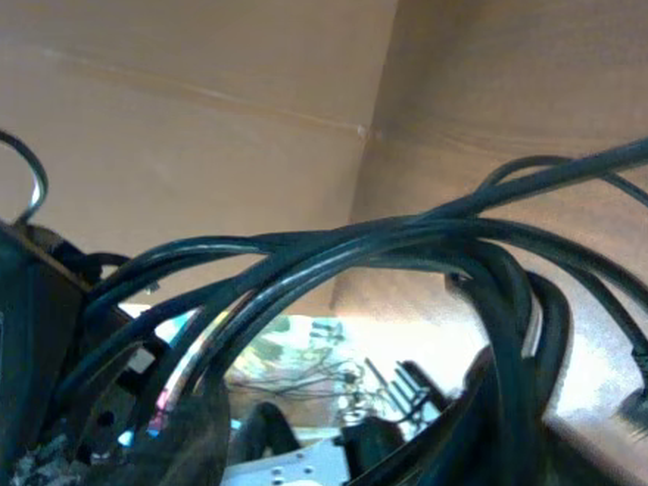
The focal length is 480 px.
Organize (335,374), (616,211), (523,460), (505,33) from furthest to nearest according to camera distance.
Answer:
(335,374)
(505,33)
(616,211)
(523,460)

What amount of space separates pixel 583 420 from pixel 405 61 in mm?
678

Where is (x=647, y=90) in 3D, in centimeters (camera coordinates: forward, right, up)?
(39.5, 28.6, 13.5)

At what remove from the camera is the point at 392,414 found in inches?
26.96

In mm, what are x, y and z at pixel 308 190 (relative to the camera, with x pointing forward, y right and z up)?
(982, -29, 107)

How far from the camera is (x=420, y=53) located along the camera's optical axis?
821 mm

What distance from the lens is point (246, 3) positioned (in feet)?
2.813

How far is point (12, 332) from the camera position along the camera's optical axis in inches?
6.10

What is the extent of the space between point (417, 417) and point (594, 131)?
0.404 metres

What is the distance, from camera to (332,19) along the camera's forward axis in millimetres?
908

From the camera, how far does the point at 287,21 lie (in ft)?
2.907

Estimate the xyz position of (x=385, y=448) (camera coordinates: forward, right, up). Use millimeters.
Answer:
(473, 62, -203)

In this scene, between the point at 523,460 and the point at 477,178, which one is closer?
the point at 523,460

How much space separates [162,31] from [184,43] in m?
0.038

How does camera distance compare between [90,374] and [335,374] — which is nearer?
[90,374]

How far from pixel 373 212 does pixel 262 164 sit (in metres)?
0.235

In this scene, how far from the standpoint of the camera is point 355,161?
0.994m

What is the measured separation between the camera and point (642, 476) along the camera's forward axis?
14.11 inches

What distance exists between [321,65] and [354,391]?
231.3 cm

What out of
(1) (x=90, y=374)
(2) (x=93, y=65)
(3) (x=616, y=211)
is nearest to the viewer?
(1) (x=90, y=374)

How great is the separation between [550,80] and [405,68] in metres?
0.393

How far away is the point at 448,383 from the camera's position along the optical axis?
618mm
